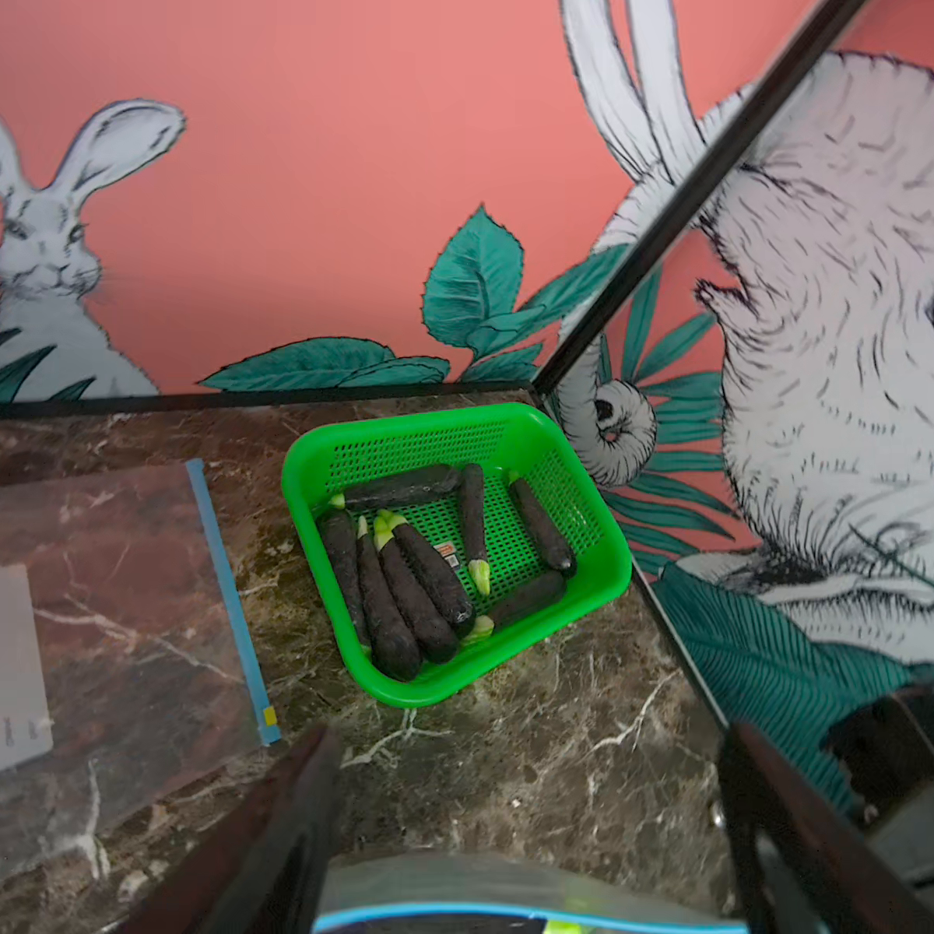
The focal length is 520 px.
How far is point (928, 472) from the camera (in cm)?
58.0
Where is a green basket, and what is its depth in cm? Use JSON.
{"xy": [506, 439], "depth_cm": 73.5}
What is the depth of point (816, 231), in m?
0.64
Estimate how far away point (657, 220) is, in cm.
78.4
